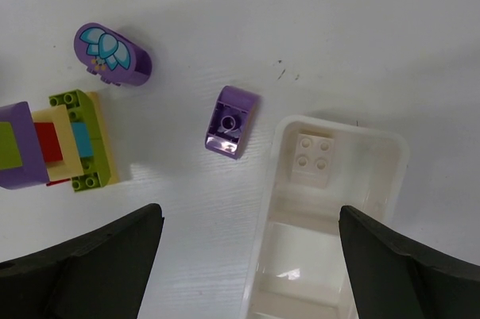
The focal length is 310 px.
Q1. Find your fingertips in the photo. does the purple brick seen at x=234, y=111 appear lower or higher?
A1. Higher.

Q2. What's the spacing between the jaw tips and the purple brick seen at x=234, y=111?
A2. 15.0 cm.

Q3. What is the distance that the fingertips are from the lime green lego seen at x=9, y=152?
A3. 18.0 cm.

